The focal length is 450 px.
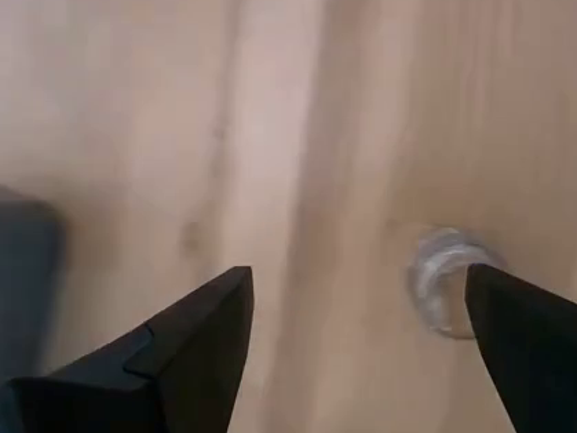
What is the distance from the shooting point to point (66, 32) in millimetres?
243

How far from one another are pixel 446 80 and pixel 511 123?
0.123 ft

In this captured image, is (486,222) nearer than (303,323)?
Yes

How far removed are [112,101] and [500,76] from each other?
0.654 ft

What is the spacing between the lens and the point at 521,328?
78mm

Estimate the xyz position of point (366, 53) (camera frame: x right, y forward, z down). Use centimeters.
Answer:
(3.9, 21.8, -8.1)

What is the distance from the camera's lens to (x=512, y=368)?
0.082 metres

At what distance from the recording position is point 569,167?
20.6 cm

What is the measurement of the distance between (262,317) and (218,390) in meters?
0.155

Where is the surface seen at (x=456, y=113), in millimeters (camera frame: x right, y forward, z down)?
(82, 213, -50)

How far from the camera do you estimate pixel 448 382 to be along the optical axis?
227 millimetres

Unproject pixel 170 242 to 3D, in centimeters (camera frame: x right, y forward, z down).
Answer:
(-6.3, 24.5, 1.4)

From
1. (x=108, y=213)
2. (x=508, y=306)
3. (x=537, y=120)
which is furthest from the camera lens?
(x=108, y=213)

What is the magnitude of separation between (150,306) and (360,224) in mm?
123

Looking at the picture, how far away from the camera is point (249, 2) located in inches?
8.85

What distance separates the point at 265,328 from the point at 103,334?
0.093m

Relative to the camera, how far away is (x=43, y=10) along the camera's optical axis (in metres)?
0.244

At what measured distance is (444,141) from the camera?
0.215 m

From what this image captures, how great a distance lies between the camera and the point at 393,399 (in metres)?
0.232

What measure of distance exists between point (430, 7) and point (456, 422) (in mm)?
210

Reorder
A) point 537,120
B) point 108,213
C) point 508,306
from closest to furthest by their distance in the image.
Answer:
1. point 508,306
2. point 537,120
3. point 108,213

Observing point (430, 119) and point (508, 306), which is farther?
point (430, 119)

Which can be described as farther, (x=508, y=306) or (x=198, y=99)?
(x=198, y=99)
